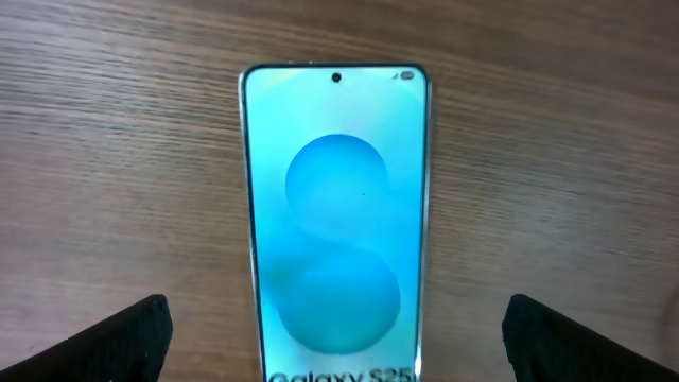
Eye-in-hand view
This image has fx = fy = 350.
Q: Operator here: in the gripper camera, should I jog up or down to aim at the phone @ 335,117?
A: up
Q: How far is it, along the gripper's heading, from the fingertips to the phone @ 335,117? A rough figure will do.
A: approx. 6 cm
